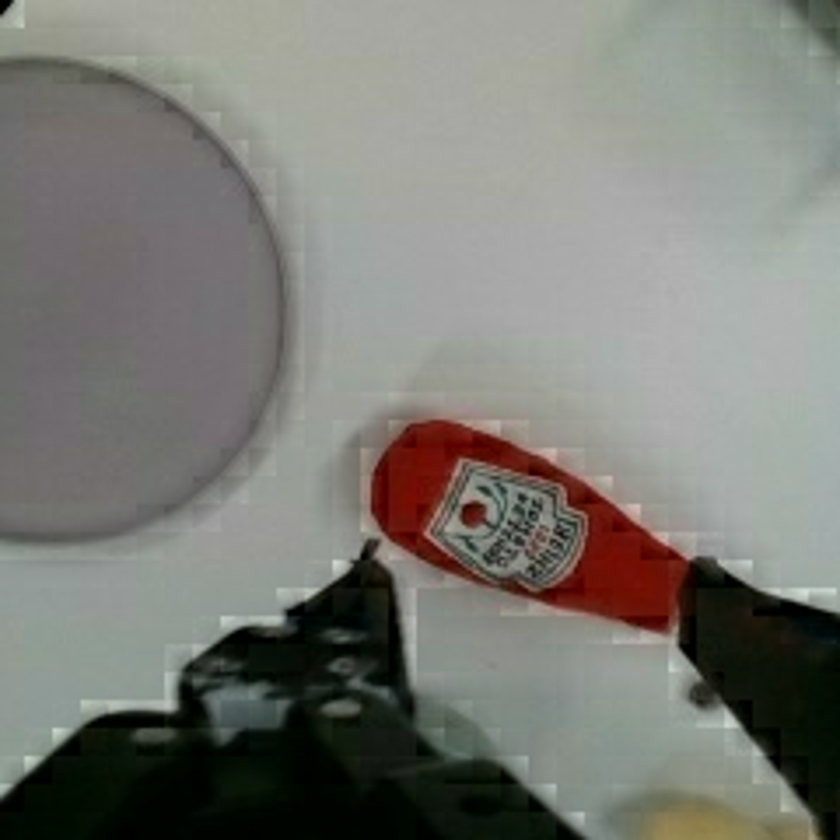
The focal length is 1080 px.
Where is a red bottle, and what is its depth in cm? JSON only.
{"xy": [530, 533], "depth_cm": 51.5}
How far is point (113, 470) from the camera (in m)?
0.525
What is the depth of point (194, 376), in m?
0.524
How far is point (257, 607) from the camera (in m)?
0.543
